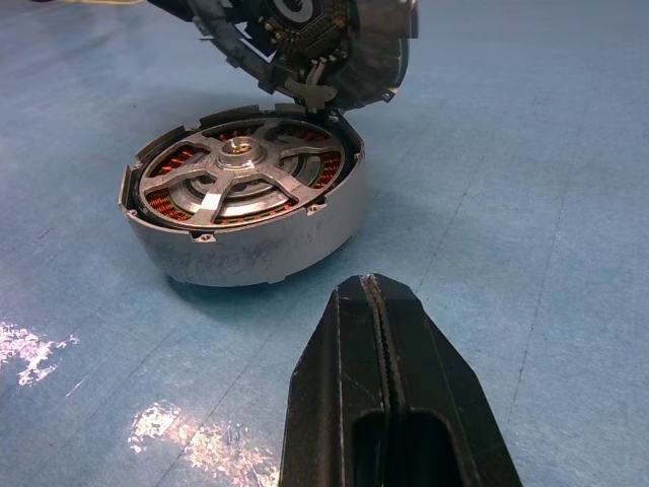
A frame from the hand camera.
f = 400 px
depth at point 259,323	14.2 centimetres
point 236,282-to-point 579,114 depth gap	9.1 centimetres
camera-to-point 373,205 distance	18.8 centimetres
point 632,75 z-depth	25.8 centimetres
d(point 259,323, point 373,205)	7.9 centimetres
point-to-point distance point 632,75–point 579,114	6.6 centimetres
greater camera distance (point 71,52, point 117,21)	Point 117,21
